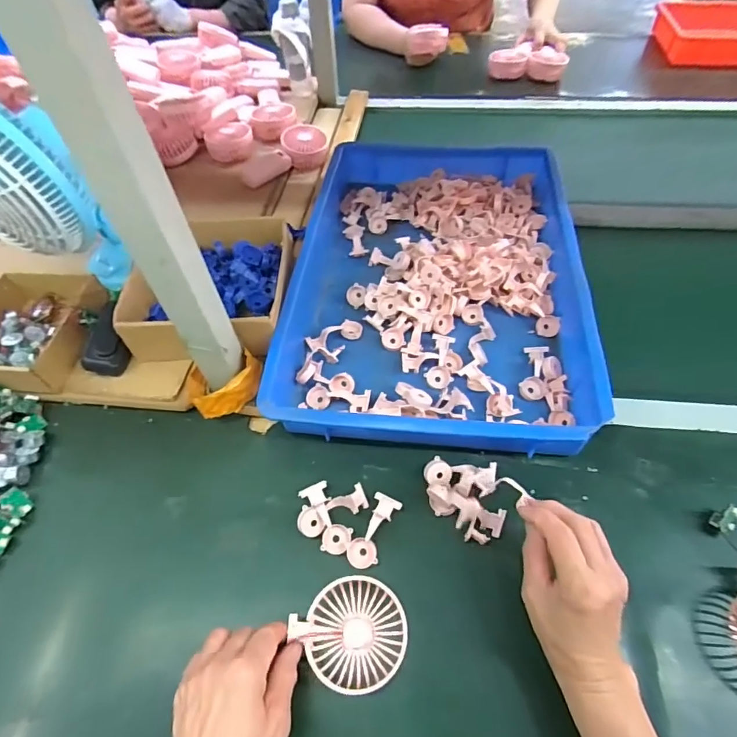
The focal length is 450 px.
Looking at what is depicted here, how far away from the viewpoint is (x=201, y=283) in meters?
0.43

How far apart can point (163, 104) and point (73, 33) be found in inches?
25.40

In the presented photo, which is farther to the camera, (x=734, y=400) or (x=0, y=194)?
(x=734, y=400)

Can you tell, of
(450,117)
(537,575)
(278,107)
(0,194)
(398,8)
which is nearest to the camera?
(537,575)

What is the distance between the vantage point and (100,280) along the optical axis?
62.1cm

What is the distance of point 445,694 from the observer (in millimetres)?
408

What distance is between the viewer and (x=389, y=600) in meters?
0.42

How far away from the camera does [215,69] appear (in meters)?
0.98

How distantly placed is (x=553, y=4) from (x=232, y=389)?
4.005 ft

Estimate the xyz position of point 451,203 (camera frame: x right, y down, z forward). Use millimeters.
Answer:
(129, -255, 701)

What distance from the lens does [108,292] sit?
616 millimetres

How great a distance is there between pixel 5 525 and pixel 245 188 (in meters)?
0.61

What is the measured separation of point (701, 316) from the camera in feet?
4.30

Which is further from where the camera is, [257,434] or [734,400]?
[734,400]

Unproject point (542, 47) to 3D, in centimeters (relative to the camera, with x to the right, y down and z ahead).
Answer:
(40.7, -75.1, 106.0)

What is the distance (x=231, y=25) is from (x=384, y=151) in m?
0.80

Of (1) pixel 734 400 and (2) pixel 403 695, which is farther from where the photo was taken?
(1) pixel 734 400

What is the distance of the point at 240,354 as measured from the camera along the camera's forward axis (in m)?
0.54

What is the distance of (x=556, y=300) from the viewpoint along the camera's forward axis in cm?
62.4

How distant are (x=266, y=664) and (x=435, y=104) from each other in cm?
105.3

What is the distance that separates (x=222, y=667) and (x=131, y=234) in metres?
0.34

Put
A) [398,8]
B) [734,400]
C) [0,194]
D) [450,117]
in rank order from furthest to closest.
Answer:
[734,400]
[398,8]
[450,117]
[0,194]

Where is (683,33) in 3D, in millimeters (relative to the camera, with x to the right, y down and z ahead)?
(714, -758, 1023)
